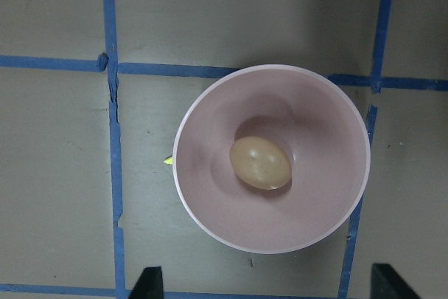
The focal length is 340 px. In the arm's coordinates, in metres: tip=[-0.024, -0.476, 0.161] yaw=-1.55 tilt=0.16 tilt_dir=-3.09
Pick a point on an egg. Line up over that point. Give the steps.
Egg: at (261, 163)
Where the gripper would land: (251, 178)
Offset right in the image: about 0.008 m
Offset up in the image: about 0.014 m
Image right, in the arm's axes = (cos(yaw), sin(yaw)) = (cos(-1.55), sin(-1.55)) = (0.021, -1.000)
Image up, in the arm's axes = (-sin(yaw), cos(yaw)) = (1.000, 0.021)
Move = offset right * image right + offset up * image up = 0.008 * (0.021, -1.000) + 0.014 * (1.000, 0.021) = (0.014, -0.008) m
Goal = tip + move = (-0.024, -0.476) + (0.014, -0.008) = (-0.010, -0.484) m
Distance to move = sqrt(0.014^2 + (-0.008)^2) = 0.016 m
Lined up before moving (within 0.02 m)? 0.016 < 0.02, so yes
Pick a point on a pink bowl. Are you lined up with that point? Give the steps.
Pink bowl: at (289, 105)
Where the gripper would land: (251, 178)
Offset right in the image: about 0.034 m
Offset up in the image: about 0.058 m
Image right, in the arm's axes = (cos(yaw), sin(yaw)) = (cos(-1.55), sin(-1.55)) = (0.021, -1.000)
Image up, in the arm's axes = (-sin(yaw), cos(yaw)) = (1.000, 0.021)
Move = offset right * image right + offset up * image up = 0.034 * (0.021, -1.000) + 0.058 * (1.000, 0.021) = (0.059, -0.033) m
Goal = tip + move = (-0.024, -0.476) + (0.059, -0.033) = (0.035, -0.509) m
Distance to move = sqrt(0.059^2 + (-0.033)^2) = 0.068 m
Lined up (within 0.02 m)? 0.068 >= 0.02, so no
